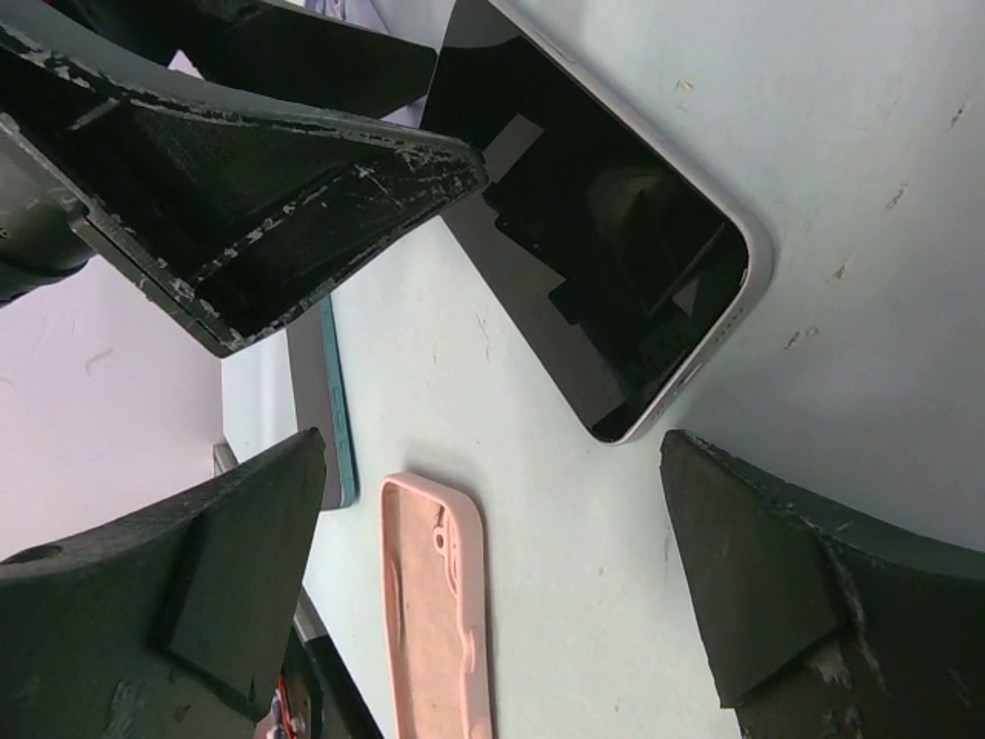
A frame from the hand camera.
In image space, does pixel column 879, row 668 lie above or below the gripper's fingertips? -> Pixel column 879, row 668 appears below the gripper's fingertips in the frame.
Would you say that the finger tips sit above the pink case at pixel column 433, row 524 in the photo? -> Yes.
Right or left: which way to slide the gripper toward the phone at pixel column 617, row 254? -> Easy: right.
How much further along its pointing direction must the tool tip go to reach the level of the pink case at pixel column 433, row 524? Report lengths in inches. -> 1.3 inches from the fingertips.
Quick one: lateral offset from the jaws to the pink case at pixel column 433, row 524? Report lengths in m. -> Maybe 0.027 metres left.
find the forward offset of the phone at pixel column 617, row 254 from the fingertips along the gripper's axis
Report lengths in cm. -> Roughly 4.2 centimetres.
